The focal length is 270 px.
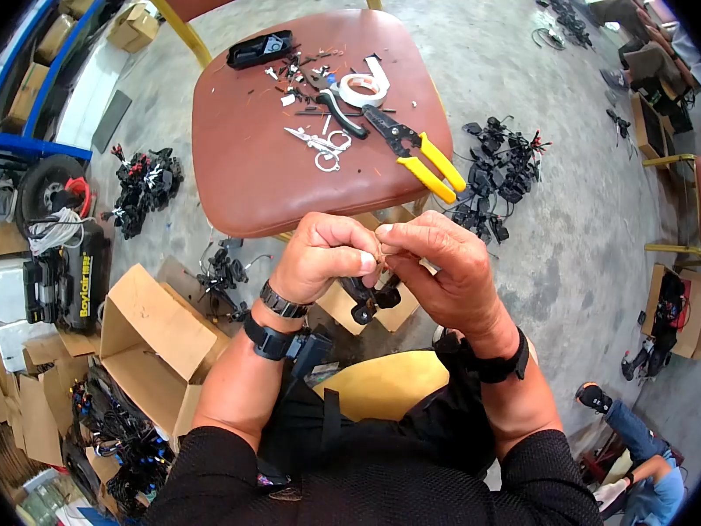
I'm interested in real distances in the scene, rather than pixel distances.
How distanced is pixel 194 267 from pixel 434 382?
0.851 metres

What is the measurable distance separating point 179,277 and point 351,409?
0.761m

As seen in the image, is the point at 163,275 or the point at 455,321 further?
the point at 163,275

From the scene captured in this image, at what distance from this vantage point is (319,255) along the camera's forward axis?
8.91 inches

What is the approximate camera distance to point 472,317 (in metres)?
0.216

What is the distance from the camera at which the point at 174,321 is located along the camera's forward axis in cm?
60.6

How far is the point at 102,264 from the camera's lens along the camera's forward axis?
87.6 centimetres

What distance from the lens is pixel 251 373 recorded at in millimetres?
270

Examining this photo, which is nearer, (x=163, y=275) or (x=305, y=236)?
(x=305, y=236)

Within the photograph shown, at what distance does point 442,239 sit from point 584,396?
125.7 cm

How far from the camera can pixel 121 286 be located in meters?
0.590

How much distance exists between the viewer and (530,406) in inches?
9.07

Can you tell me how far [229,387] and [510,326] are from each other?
0.316m

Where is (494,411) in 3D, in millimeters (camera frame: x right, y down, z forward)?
(176, 179, 256)

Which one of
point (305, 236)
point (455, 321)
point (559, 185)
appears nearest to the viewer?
point (455, 321)

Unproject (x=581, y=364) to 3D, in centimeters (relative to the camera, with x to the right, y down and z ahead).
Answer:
(95.0, 40.8, 73.2)

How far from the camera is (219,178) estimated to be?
1.139 feet

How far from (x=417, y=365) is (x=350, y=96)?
0.520 m

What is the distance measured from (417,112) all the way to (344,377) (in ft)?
1.714

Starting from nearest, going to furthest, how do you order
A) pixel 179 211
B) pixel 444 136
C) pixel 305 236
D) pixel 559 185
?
pixel 305 236 < pixel 444 136 < pixel 559 185 < pixel 179 211

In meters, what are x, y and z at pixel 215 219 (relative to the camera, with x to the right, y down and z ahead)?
(-0.198, -0.065, 0.359)

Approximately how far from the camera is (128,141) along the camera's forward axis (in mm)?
820
